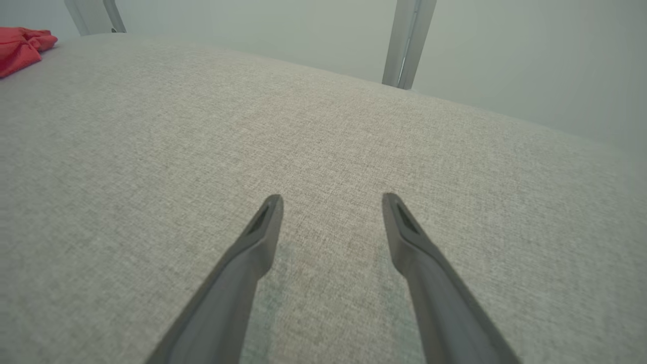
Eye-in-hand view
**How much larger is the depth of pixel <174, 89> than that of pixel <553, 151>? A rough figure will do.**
0.03 m.

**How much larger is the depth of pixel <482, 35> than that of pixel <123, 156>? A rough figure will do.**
0.30 m.

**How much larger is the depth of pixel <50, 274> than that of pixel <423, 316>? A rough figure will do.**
0.04 m.

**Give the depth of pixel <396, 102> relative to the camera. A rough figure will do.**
0.25 m.

